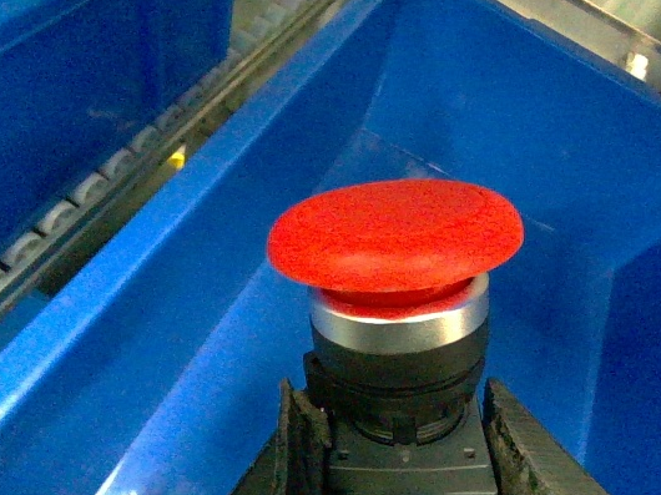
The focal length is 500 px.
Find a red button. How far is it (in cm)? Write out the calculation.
Pixel: (410, 235)
Edge pixels: (269, 258), (522, 226)
Size in the image = √((522 − 269)² + (258 − 226)²) = 255 px
Actual size ≈ 4.1 cm
Distance from the camera = focal length × actual size / size in the image = 500 × 4.1 / 255 = 8.0 cm
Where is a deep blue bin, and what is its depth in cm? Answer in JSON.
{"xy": [467, 112], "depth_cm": 46.1}
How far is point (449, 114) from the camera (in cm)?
46.8
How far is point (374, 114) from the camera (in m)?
0.507
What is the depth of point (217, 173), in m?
0.229
